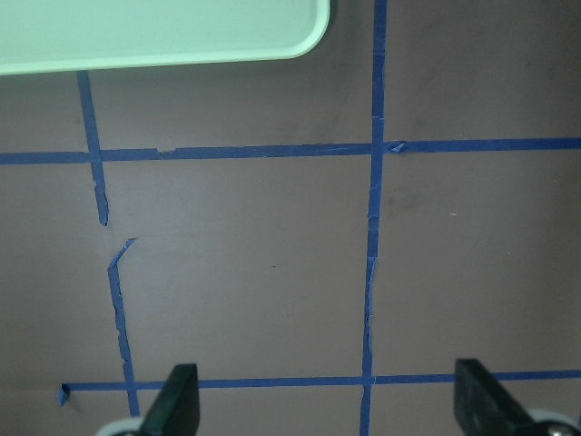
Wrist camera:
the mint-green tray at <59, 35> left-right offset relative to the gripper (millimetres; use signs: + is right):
-200
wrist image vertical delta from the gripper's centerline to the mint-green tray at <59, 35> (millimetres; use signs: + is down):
-185
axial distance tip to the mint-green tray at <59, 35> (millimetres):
193
